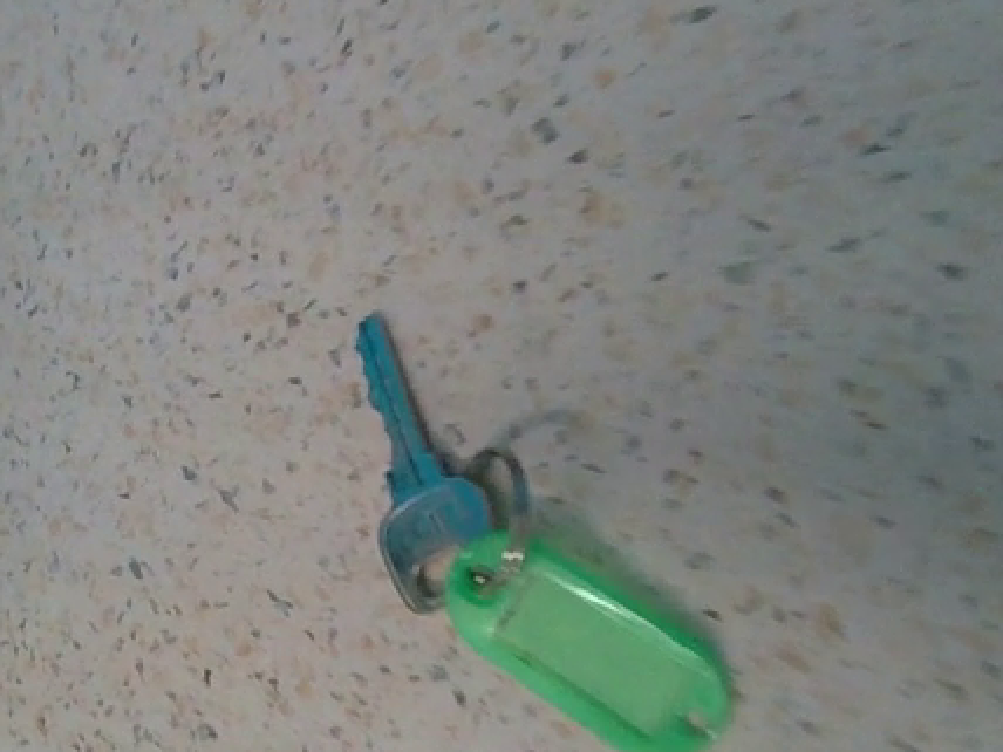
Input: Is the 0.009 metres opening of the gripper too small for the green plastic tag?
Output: yes
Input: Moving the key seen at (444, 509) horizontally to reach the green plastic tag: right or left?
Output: right
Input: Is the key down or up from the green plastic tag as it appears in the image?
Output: up
